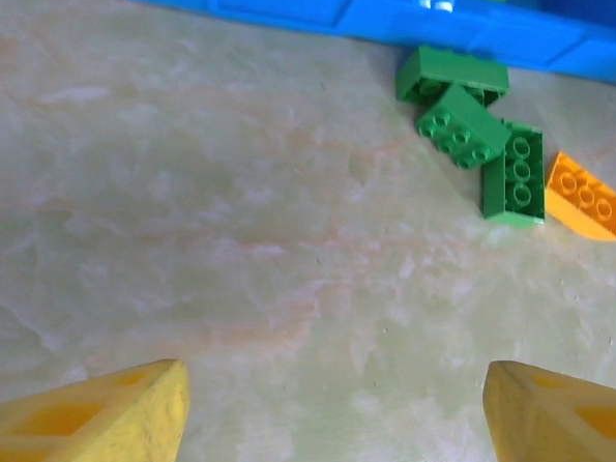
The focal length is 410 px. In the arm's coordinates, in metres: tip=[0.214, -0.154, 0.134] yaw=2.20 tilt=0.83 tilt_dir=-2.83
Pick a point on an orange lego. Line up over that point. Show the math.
Orange lego: pixel (581, 202)
Where the gripper would land: (258, 346)
Gap right in the picture ~ 0.202 m
Gap up in the picture ~ 0.093 m
Picture right, in the arm's axes = (cos(yaw), sin(yaw)) = (cos(2.20), sin(2.20)) = (-0.589, 0.808)
Picture up, in the arm's axes = (-sin(yaw), cos(yaw)) = (-0.808, -0.589)
Move = gap right * picture right + gap up * picture up = 0.202 * (-0.589, 0.808) + 0.093 * (-0.808, -0.589) = (-0.194, 0.108) m
Target = tip + move = (0.214, -0.154) + (-0.194, 0.108) = (0.020, -0.046) m
Distance to move = sqrt((-0.194)**2 + 0.108**2) = 0.222 m
Lined up to begin with (within 0.02 m)? 0.222 >= 0.02, so no
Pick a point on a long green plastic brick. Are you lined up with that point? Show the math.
Long green plastic brick: pixel (514, 198)
Where the gripper would land: (258, 346)
Gap right in the picture ~ 0.147 m
Gap up in the picture ~ 0.088 m
Picture right, in the arm's axes = (cos(yaw), sin(yaw)) = (cos(2.20), sin(2.20)) = (-0.589, 0.808)
Picture up, in the arm's axes = (-sin(yaw), cos(yaw)) = (-0.808, -0.589)
Move = gap right * picture right + gap up * picture up = 0.147 * (-0.589, 0.808) + 0.088 * (-0.808, -0.589) = (-0.158, 0.067) m
Target = tip + move = (0.214, -0.154) + (-0.158, 0.067) = (0.056, -0.087) m
Distance to move = sqrt((-0.158)**2 + 0.067**2) = 0.172 m
Lined up (within 0.02 m)? 0.172 >= 0.02, so no
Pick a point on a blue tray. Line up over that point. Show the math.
Blue tray: pixel (592, 29)
Where the gripper would land: (258, 346)
Gap right in the picture ~ 0.186 m
Gap up in the picture ~ 0.192 m
Picture right, in the arm's axes = (cos(yaw), sin(yaw)) = (cos(2.20), sin(2.20)) = (-0.589, 0.808)
Picture up, in the arm's axes = (-sin(yaw), cos(yaw)) = (-0.808, -0.589)
Move = gap right * picture right + gap up * picture up = 0.186 * (-0.589, 0.808) + 0.192 * (-0.808, -0.589) = (-0.265, 0.037) m
Target = tip + move = (0.214, -0.154) + (-0.265, 0.037) = (-0.051, -0.117) m
Distance to move = sqrt((-0.265)**2 + 0.037**2) = 0.268 m
Lined up to begin with (within 0.02 m)? 0.268 >= 0.02, so no
